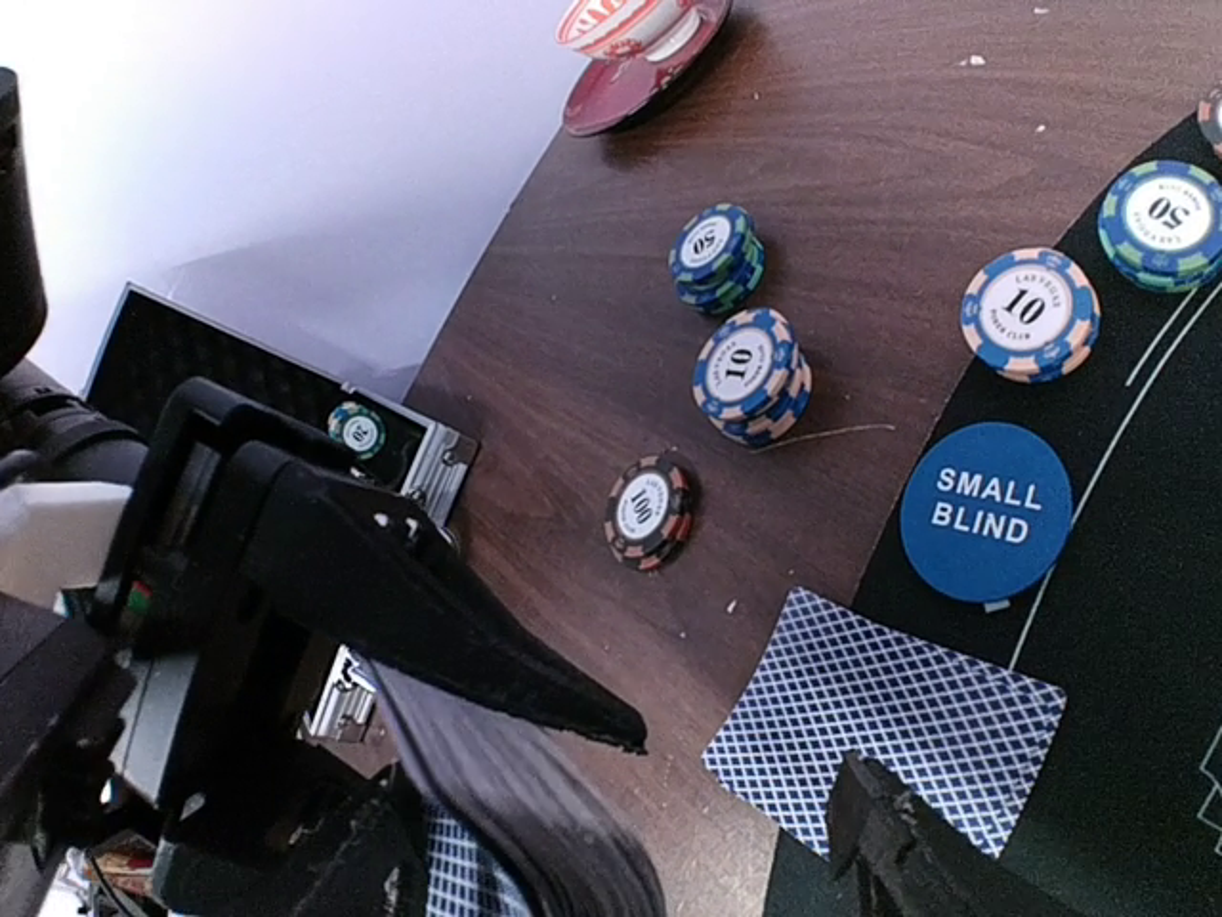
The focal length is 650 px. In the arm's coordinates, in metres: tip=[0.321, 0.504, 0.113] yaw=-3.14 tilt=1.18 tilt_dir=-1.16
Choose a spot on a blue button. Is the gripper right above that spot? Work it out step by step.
Blue button: pixel (986, 511)
Where the gripper would land: (630, 801)
Gap right in the image ≈ 0.048 m
Gap up in the image ≈ 0.064 m
Image right, in the arm's axes = (cos(yaw), sin(yaw)) = (cos(-3.14), sin(-3.14)) = (-1.000, -0.002)
Image up, in the arm's axes = (-sin(yaw), cos(yaw)) = (0.002, -1.000)
Move = gap right · image right + gap up · image up = 0.048 · (-1.000, -0.002) + 0.064 · (0.002, -1.000) = (-0.048, -0.064) m
Target = tip + move = (0.321, 0.504) + (-0.048, -0.064) = (0.273, 0.440) m
Length of the move = √((-0.048)² + (-0.064)²) = 0.080 m
Lined up (within 0.02 m)? 0.080 ≥ 0.02, so no
